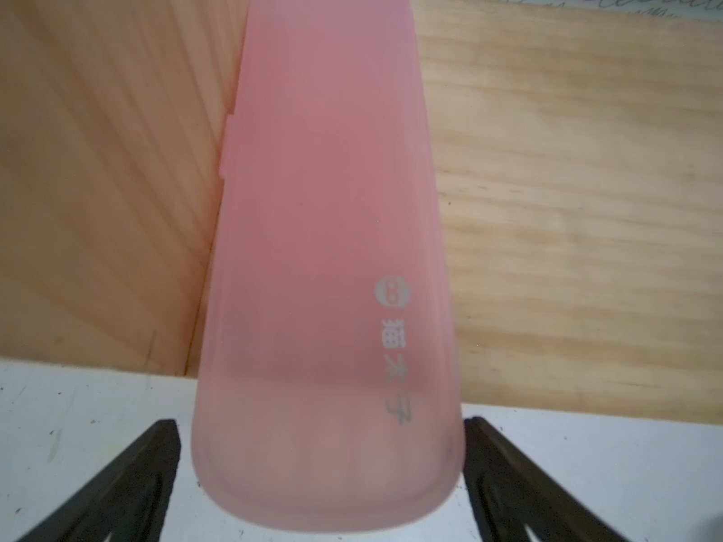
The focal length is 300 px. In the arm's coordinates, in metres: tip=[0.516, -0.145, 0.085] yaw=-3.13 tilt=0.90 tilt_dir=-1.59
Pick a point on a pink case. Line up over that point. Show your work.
Pink case: pixel (329, 430)
Where the gripper would land: (319, 435)
Gap right in the image ≈ 0.002 m
Gap up in the image ≈ 0.003 m
Image right, in the arm's axes = (cos(yaw), sin(yaw)) = (cos(-3.13), sin(-3.13)) = (-1.000, -0.012)
Image up, in the arm's axes = (-sin(yaw), cos(yaw)) = (0.012, -1.000)
Move = gap right · image right + gap up · image up = 0.002 · (-1.000, -0.012) + 0.003 · (0.012, -1.000) = (-0.002, -0.003) m
Target = tip + move = (0.516, -0.145) + (-0.002, -0.003) = (0.514, -0.148) m
Distance to move = √((-0.002)² + (-0.003)²) = 0.004 m
Lined up before the move (within 0.02 m)? 0.004 < 0.02, so yes
